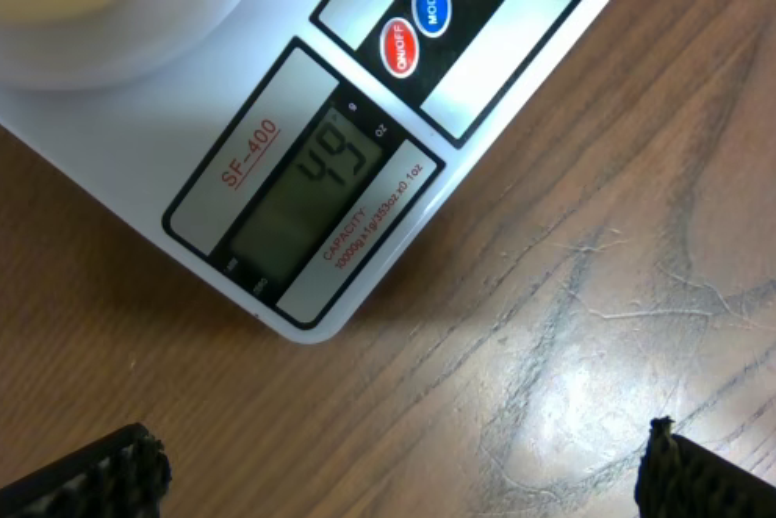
Q: Grasp planning: width of the display?
a: 43 millimetres
b: 93 millimetres
c: 9 millimetres
d: 20 millimetres
A: d
Q: Along whichever side is longest, how long is the display?
a: 102 millimetres
b: 26 millimetres
c: 200 millimetres
d: 52 millimetres
A: d
